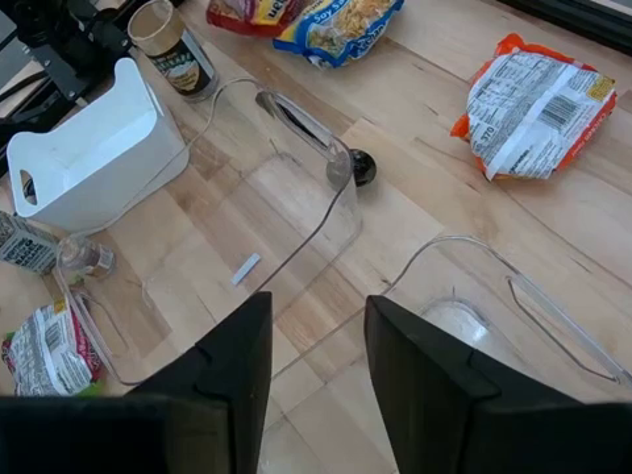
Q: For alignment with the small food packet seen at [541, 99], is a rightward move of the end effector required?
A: yes
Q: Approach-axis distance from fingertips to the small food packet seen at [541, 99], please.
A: 0.282 m
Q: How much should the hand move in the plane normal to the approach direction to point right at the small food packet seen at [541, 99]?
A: right: 0.209 m; up: 0.041 m
